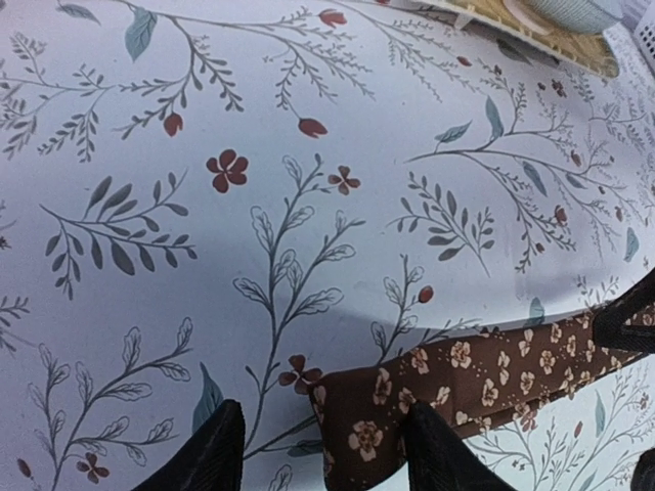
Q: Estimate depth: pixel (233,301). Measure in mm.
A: 116 millimetres
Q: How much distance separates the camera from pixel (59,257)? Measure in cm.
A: 10.3 centimetres
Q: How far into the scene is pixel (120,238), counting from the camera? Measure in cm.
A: 11.1 centimetres
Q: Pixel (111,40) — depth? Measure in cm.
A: 12.8 centimetres
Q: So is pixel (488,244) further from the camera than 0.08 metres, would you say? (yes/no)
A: yes
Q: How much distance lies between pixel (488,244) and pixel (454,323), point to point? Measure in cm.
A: 4.1 centimetres
